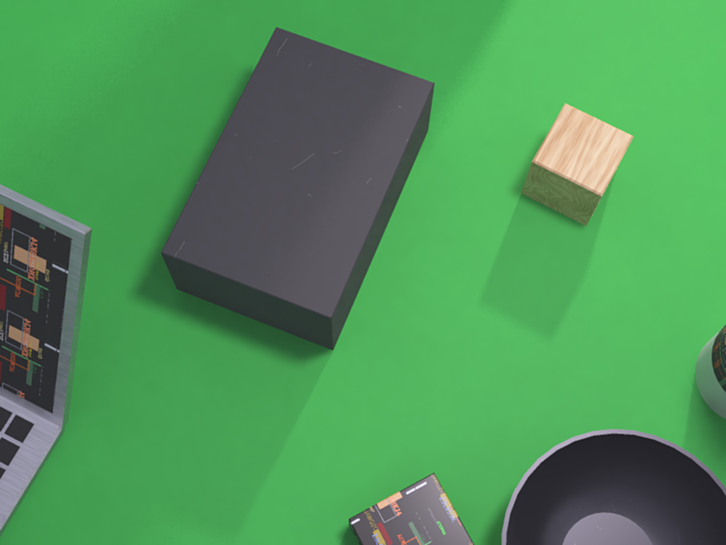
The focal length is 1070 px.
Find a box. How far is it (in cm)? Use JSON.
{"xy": [300, 187], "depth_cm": 79.2}
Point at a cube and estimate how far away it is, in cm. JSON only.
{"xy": [575, 163], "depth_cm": 82.3}
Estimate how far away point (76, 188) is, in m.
0.876
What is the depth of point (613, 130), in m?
0.834
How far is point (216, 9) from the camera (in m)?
0.940
